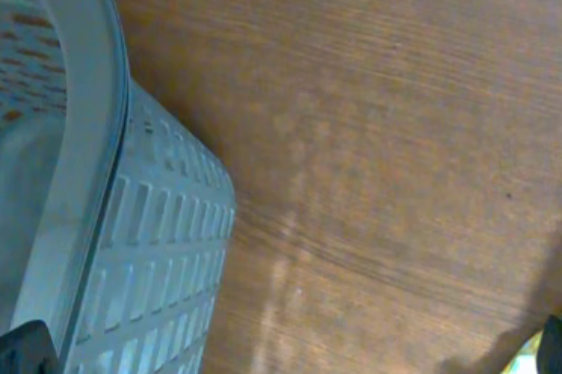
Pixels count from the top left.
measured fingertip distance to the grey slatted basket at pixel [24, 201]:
410 millimeters
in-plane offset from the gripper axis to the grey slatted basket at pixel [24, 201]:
242 millimeters to the left, 138 millimeters down
